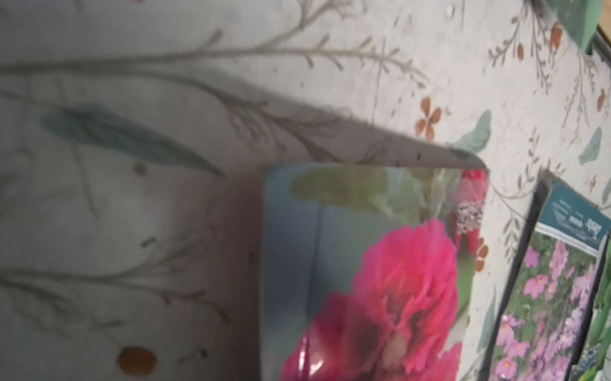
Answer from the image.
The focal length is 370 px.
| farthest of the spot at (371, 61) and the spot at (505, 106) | spot at (505, 106) |
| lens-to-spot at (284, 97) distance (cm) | 8.4 |
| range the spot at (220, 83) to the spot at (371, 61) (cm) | 4.1 |
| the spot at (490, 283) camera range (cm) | 16.3 |
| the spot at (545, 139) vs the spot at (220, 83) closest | spot at (220, 83) |
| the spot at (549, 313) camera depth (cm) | 19.8 |
